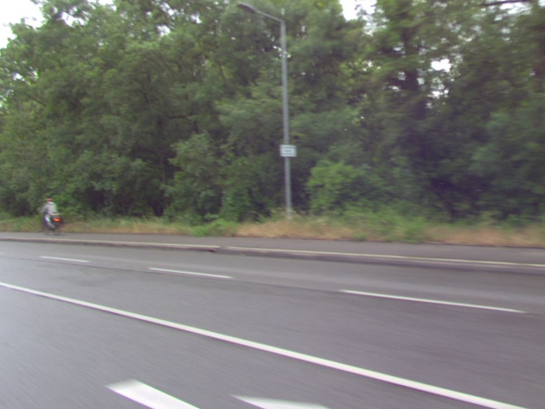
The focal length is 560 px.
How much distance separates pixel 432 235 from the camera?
49.7ft

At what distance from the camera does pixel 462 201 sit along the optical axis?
58.3ft

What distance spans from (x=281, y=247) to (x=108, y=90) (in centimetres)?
1591

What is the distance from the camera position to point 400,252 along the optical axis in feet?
45.9

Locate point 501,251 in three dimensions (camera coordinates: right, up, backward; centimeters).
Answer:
(547, -110, -1282)

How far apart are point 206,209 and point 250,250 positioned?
9.69 metres

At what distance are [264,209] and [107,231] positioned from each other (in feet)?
28.4

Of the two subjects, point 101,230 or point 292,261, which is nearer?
point 292,261

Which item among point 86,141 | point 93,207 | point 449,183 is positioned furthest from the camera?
point 93,207

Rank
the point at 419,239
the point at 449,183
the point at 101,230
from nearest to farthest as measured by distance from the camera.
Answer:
the point at 419,239 < the point at 449,183 < the point at 101,230

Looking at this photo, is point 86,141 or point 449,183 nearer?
point 449,183

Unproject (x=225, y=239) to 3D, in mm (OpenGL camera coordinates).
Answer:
(-1683, -1254, -21660)

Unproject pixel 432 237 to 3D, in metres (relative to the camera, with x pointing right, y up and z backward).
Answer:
(4.41, -0.89, -15.07)

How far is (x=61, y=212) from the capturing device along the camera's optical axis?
97.5 feet

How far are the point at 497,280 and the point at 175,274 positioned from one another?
689 centimetres

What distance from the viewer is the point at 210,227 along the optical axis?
76.9 feet

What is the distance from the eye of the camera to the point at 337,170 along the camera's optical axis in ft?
66.1

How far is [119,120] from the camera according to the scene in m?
32.7

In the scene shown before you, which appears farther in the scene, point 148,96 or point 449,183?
point 148,96

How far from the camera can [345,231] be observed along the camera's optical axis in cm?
1779

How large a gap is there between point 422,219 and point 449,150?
3.35m

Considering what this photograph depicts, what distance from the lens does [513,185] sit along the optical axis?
607 inches

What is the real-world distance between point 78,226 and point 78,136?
21.5ft
